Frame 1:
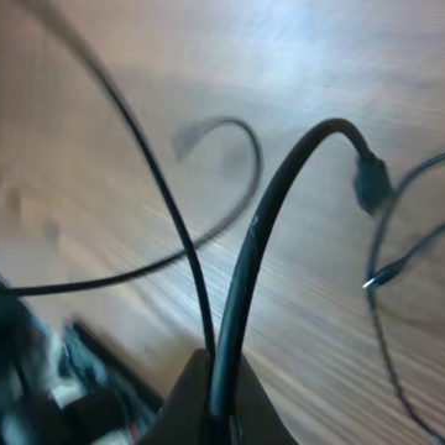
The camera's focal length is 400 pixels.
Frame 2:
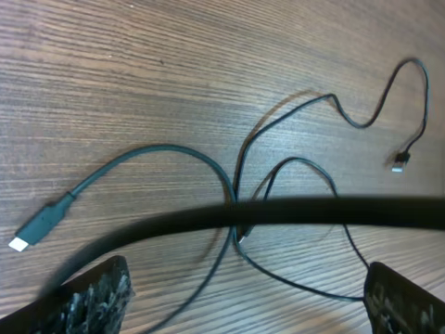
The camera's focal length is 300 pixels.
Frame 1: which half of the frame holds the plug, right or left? right
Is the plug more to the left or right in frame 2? left
